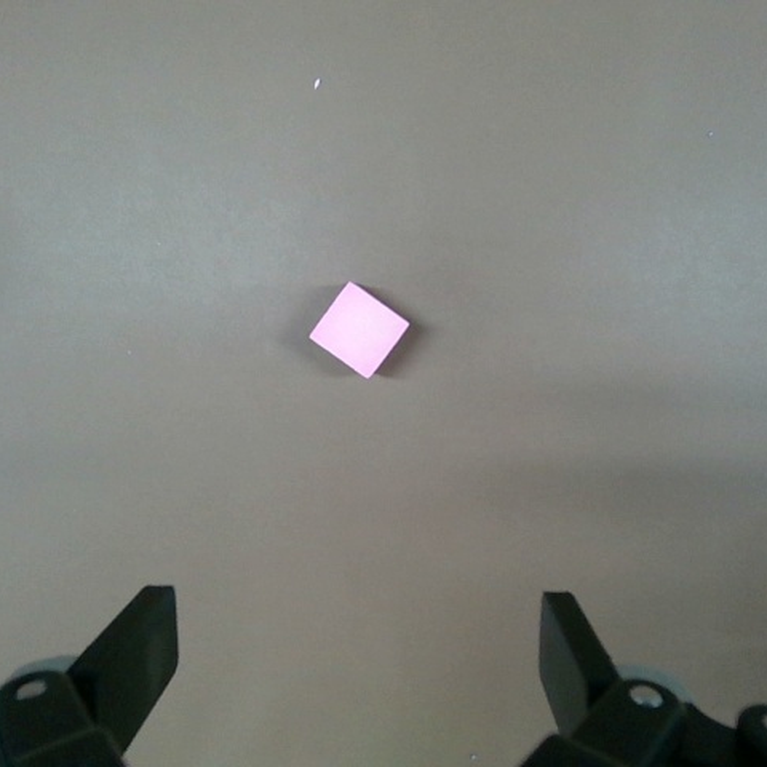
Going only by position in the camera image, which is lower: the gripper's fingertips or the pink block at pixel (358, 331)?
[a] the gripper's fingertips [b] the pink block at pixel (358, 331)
[a] the gripper's fingertips
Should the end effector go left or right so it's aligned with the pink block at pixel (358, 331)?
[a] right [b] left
[b] left
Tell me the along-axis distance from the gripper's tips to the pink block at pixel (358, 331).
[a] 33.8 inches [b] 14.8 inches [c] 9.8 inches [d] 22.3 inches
[b] 14.8 inches
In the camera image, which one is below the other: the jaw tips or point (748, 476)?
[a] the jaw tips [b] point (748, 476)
[a] the jaw tips
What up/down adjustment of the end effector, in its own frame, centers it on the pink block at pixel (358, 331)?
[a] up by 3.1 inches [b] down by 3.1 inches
[a] up by 3.1 inches
